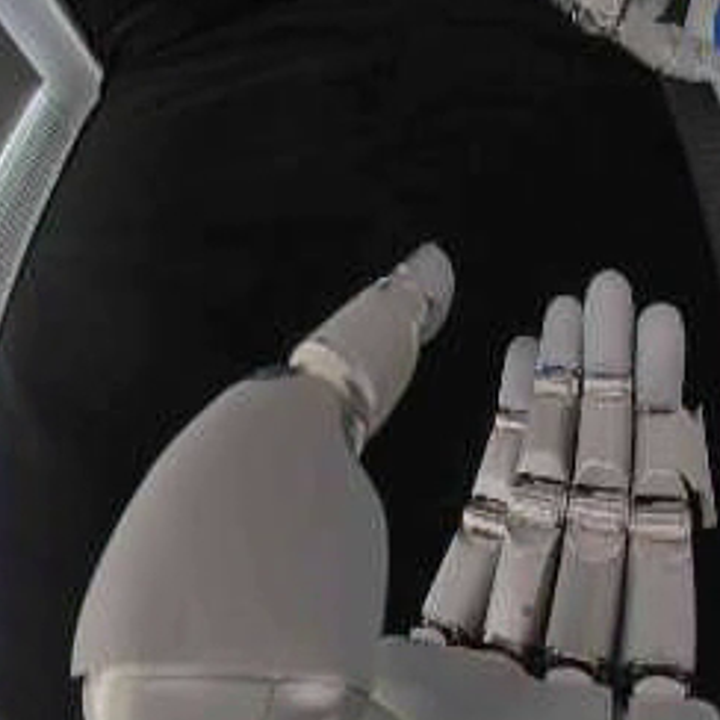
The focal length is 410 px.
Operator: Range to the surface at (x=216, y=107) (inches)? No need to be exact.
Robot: Somewhere near 40in.
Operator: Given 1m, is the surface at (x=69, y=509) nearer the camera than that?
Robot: Yes
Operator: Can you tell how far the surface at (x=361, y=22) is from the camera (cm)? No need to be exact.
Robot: The surface at (x=361, y=22) sits about 96cm away.
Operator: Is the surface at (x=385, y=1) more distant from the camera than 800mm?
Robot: Yes
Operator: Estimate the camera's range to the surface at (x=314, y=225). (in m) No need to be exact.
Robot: Estimated at 0.71m.
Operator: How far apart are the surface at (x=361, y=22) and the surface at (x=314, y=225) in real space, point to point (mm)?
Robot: It comes to 592mm.
